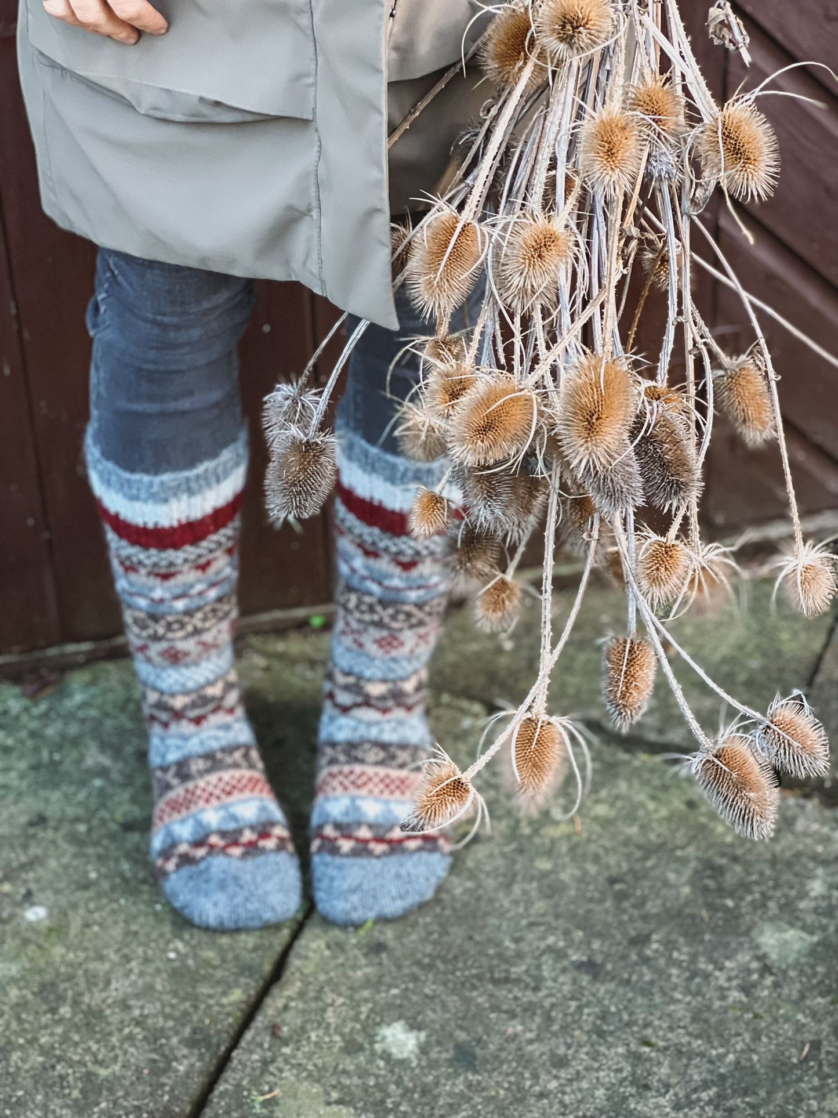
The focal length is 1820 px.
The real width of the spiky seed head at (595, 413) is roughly 0.04 meters.
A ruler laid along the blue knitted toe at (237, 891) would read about 0.10 meters.
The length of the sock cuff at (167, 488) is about 0.11 meters.
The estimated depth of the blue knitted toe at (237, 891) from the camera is 1.37 meters.
